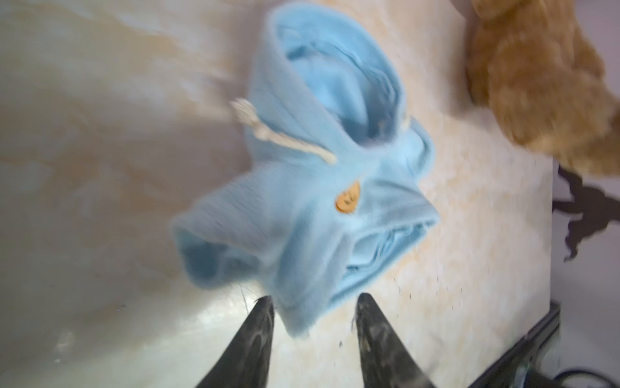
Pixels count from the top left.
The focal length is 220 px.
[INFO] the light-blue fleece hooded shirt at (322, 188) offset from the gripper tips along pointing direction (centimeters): 4.3
